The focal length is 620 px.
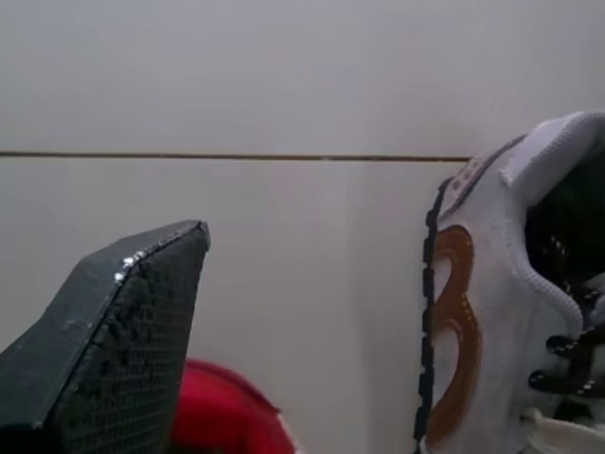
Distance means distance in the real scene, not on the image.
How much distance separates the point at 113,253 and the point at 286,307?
0.122 metres

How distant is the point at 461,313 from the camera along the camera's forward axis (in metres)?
0.172

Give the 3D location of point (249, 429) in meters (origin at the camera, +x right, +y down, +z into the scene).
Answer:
(-0.011, 0.044, 0.138)

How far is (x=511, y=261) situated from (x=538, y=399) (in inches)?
1.41

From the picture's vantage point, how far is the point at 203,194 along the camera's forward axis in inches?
8.30

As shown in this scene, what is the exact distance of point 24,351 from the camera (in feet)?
0.218

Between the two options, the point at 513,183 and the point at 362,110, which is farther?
the point at 362,110

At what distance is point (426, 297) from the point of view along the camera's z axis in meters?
0.205

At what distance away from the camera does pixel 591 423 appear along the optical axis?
5.88 inches

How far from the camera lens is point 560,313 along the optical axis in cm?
15.1

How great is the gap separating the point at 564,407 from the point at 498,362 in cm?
2.0

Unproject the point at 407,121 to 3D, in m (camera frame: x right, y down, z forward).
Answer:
(0.039, -0.039, 0.225)

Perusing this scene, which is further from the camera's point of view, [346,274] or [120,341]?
[346,274]

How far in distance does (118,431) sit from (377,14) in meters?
0.205

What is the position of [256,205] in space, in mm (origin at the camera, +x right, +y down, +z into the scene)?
(-15, -7, 211)

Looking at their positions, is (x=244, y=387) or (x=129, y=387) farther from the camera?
(x=244, y=387)

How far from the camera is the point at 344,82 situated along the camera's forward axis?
22.9 centimetres

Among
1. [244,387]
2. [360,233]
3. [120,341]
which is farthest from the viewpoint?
[360,233]

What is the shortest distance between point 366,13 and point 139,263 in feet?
0.617

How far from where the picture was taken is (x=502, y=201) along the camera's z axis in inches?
6.65

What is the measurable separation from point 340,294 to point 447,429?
0.057 meters

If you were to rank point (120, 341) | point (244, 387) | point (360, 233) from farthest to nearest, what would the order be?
1. point (360, 233)
2. point (244, 387)
3. point (120, 341)

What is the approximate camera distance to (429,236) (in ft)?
0.693
